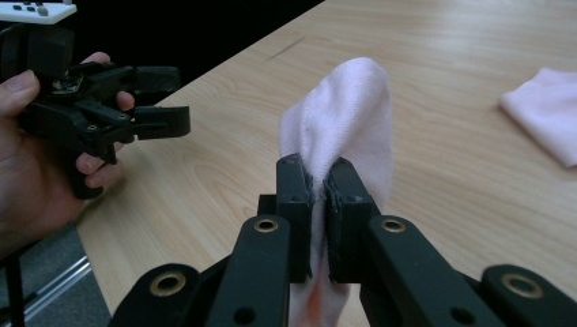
### Work out how far the pink sock at x=347, y=123 is from the spot at x=48, y=119. [millimeters] Answer in a sentence.
In the real scene, the pink sock at x=347, y=123 and the spot at x=48, y=119 are separated by 223 mm, point to point.

### Pick the farther one: the spot at x=51, y=101 or the pink sock at x=347, y=123. Answer in a sentence.
Between the spot at x=51, y=101 and the pink sock at x=347, y=123, the object deeper in the scene is the spot at x=51, y=101.

### Is the spot at x=282, y=190 nearer the camera than the spot at x=535, y=116, or is it the reverse? Answer in a sentence.
Measured from the camera, the closer of the spot at x=282, y=190 and the spot at x=535, y=116 is the spot at x=282, y=190.

### Could you estimate how far the spot at x=86, y=169 is from the camera? [millimeters] Tell me briefly.
The spot at x=86, y=169 is at a depth of 250 mm.

### The spot at x=417, y=195 and the spot at x=51, y=101: distance? [millimeters] Answer in a sentence.
The actual distance between the spot at x=417, y=195 and the spot at x=51, y=101 is close to 286 mm.

### How far from the camera would you say the spot at x=48, y=119 is? [millimeters] Answer in a sentence.
The z-distance from the camera to the spot at x=48, y=119 is 211 mm.

### Tell me the distance from the camera to the spot at x=457, y=32. [millimeters] Answer in a sentence.
From the lens, the spot at x=457, y=32 is about 383 mm away.

### Camera distance of the spot at x=417, y=195? [millimeters] Answer in a sentence.
From the lens, the spot at x=417, y=195 is about 229 mm away.

